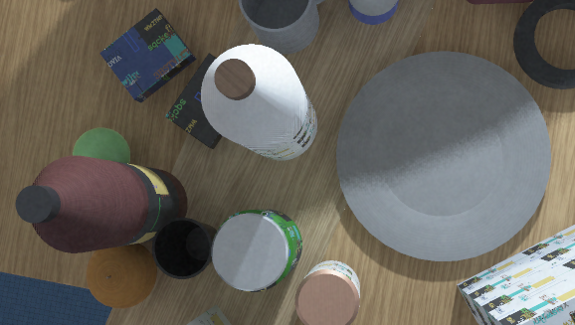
Is the bottle at column 99, row 203 set back farther from the camera than the plate at column 443, row 156? True or false? Answer: False.
Determine whether the spot at column 549, row 233 or the spot at column 573, row 314 is closer to the camera. Answer: The spot at column 573, row 314.
So how far is the bottle at column 99, row 203 from the plate at column 443, row 156? Answer: 0.409 meters.
Let me check the distance from the spot at column 573, row 314 to the spot at column 245, row 125. Answer: 0.295 meters.
In this picture, how far from the camera is the spot at column 252, row 102? Answer: 0.564 meters.
